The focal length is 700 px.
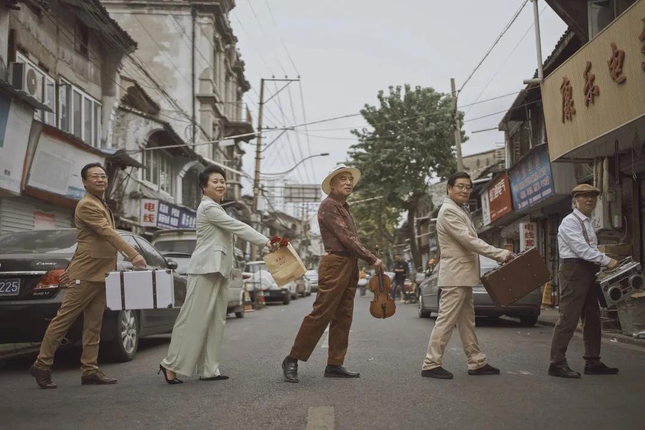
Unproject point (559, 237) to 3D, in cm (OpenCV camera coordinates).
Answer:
(222, 22, 658)

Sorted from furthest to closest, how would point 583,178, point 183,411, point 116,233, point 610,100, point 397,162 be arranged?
point 397,162 > point 583,178 > point 610,100 > point 116,233 > point 183,411

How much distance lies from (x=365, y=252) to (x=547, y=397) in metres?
1.85

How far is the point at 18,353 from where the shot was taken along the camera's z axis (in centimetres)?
891

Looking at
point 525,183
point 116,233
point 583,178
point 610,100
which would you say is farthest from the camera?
point 525,183

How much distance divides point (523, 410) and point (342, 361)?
6.38 feet

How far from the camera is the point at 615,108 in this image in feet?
35.5

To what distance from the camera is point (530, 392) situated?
213 inches

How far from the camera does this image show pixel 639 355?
8.09 metres

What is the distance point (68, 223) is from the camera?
19.4 meters

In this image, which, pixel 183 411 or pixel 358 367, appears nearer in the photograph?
pixel 183 411

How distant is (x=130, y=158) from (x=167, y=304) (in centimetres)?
1567

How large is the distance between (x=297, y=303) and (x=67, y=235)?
20132 mm

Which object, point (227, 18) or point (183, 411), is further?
point (227, 18)

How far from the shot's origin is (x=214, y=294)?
6.20 m

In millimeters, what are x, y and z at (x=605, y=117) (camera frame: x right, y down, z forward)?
(4544, -1559, 11289)

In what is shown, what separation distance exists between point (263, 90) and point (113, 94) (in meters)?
11.8

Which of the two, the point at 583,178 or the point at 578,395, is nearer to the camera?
the point at 578,395

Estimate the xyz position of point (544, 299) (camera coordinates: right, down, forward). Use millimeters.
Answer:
(6333, 2406, 20000)

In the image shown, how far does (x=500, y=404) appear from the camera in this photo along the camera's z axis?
493 centimetres

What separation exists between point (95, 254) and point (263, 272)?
20.4m

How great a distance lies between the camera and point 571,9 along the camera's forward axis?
14.0 meters

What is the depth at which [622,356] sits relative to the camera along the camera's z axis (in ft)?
26.2
